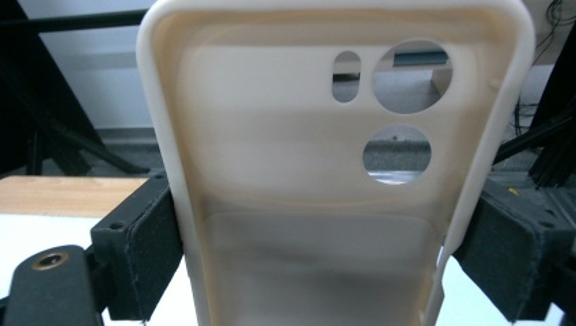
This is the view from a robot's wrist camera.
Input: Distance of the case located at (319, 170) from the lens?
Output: ~71 millimeters
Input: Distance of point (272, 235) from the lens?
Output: ~80 millimeters
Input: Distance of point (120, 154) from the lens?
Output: ~1593 millimeters
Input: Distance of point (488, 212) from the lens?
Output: ~71 millimeters
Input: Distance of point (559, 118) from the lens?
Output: ~968 millimeters
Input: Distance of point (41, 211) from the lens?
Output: ~426 millimeters
